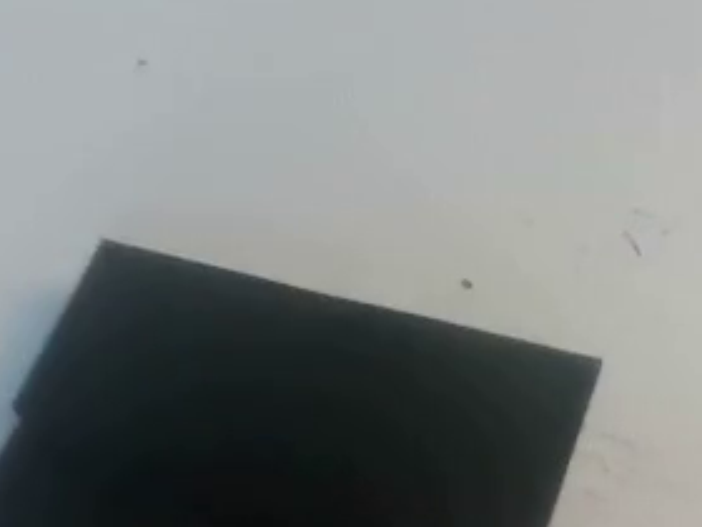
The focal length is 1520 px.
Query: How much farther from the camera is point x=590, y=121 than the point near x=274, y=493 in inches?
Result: 5.4 inches
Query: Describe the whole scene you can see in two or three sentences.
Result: A pale surface fills most of the background, bluish-grey on the left and more beige on the right, with a few dark specks and faint scuffs. A very dark, flat-looking shape with straight edges sits at a tilt in the lower part of the view and runs out of the bottom of the picture. The image is somewhat blurry, and I can't tell for certain what the dark object is.
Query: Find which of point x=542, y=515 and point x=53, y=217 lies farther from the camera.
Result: point x=53, y=217
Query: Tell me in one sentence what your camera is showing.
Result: A dark, nearly black object with straight edges and sharp corners is in front of a pale, off-white surface with a few small marks on it.
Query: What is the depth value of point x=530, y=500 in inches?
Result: 16.3 inches
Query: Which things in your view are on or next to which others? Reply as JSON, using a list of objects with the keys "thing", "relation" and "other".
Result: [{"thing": "small dark specks", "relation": "on", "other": "pale surface"}, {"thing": "thin dark curved mark", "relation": "on", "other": "pale surface"}, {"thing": "one dark speck", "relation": "next to", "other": "upper edge of the dark straight-edged object"}]
